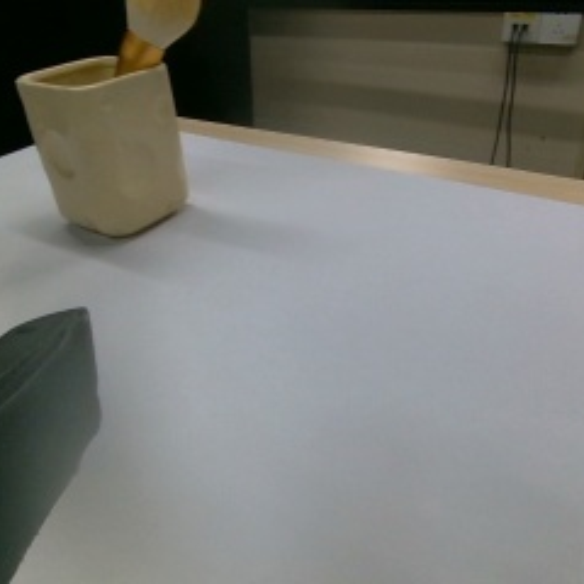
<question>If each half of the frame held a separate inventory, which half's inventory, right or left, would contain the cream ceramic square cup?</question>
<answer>left</answer>
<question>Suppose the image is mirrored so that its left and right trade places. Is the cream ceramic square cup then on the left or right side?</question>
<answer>right</answer>
